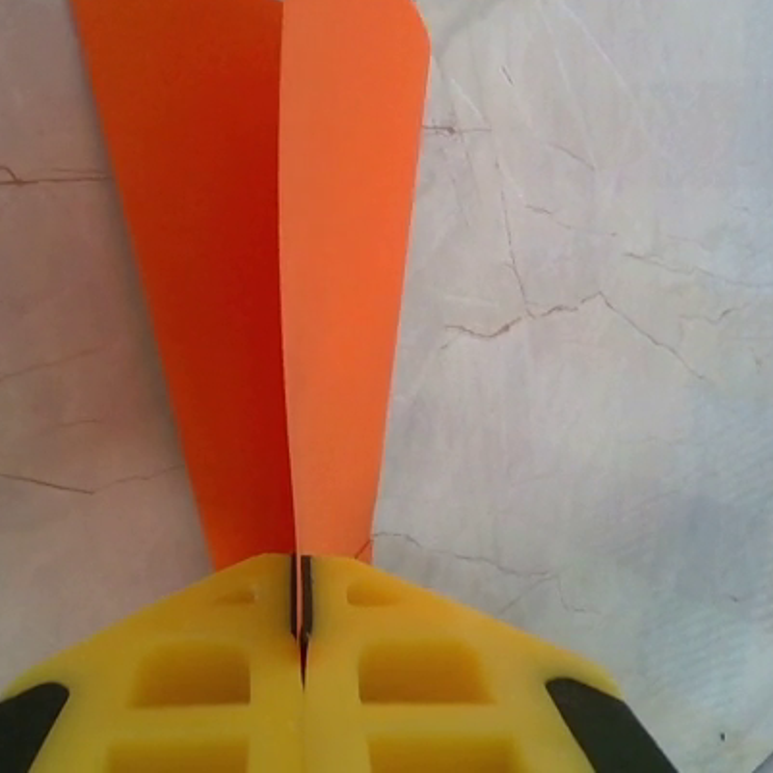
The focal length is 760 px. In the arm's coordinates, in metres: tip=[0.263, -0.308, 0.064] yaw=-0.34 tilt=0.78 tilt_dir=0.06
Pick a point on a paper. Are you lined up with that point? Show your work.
Paper: at (259, 116)
Spot straight below the gripper: (116, 488)
Error right in the picture: about 0.018 m
Error up in the picture: about 0.059 m
Picture right, in the arm's axes = (cos(yaw), sin(yaw)) = (cos(-0.34), sin(-0.34)) = (0.943, -0.333)
Picture up, in the arm's axes = (-sin(yaw), cos(yaw)) = (0.333, 0.943)
Move = error right * picture right + error up * picture up = 0.018 * (0.943, -0.333) + 0.059 * (0.333, 0.943) = (0.037, 0.050) m
New position = tip + move = (0.263, -0.308) + (0.037, 0.050) = (0.300, -0.258) m
Distance to move = sqrt(0.037^2 + 0.050^2) = 0.062 m
Lined up (within 0.02 m)? 0.062 >= 0.02, so no
